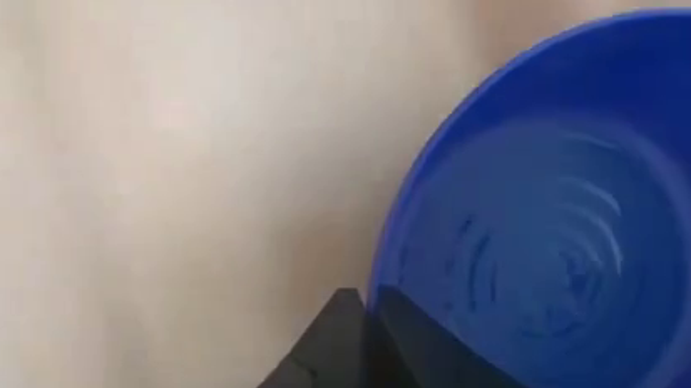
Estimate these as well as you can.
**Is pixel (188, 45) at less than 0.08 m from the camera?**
No

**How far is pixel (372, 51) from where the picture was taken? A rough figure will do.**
Approx. 0.15 m

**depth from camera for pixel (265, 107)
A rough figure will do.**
Approx. 0.15 m

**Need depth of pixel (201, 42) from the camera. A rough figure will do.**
Approx. 0.15 m

